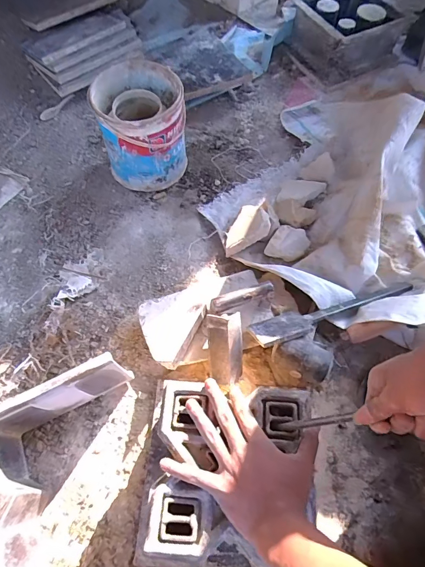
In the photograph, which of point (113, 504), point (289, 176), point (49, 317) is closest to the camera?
point (113, 504)

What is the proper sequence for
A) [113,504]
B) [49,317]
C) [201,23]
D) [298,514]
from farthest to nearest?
[201,23] → [49,317] → [113,504] → [298,514]

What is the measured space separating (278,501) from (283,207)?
531 millimetres

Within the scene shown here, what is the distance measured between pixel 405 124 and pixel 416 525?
26.07 inches

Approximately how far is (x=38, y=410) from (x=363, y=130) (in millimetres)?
812

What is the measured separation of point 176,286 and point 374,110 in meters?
0.546

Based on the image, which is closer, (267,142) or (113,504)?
(113,504)

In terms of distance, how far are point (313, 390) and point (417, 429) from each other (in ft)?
0.834

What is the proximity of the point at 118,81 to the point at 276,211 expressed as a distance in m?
0.426

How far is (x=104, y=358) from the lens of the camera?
510 millimetres

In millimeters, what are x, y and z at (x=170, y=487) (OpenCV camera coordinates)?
(-51, 244, 430)

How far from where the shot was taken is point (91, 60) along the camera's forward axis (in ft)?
3.029

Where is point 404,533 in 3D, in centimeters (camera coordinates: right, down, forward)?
(27.7, 35.9, 51.7)

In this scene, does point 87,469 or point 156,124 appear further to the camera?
point 156,124

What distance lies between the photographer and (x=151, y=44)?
101.1 centimetres

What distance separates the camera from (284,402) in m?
0.477

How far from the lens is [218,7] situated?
108.8 cm

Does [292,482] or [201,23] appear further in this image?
[201,23]

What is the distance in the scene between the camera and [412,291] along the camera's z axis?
2.207 ft

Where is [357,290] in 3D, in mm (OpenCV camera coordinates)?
(267, 13, 664)

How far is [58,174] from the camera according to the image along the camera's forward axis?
0.843 m

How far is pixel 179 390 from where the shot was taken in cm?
48.2

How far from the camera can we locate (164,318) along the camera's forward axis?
62.7 centimetres
